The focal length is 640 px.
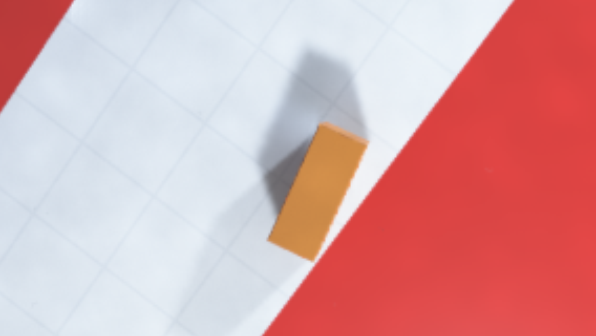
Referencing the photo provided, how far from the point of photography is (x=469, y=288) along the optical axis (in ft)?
1.224

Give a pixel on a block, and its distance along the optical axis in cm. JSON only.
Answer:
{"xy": [317, 190], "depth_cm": 34.3}

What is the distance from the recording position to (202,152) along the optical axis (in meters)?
0.391

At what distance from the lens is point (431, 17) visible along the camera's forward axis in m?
0.361

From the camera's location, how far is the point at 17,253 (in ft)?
1.365

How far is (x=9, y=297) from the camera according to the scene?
420 millimetres

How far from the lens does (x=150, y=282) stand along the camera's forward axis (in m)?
0.404

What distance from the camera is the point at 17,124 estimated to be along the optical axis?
0.408 meters
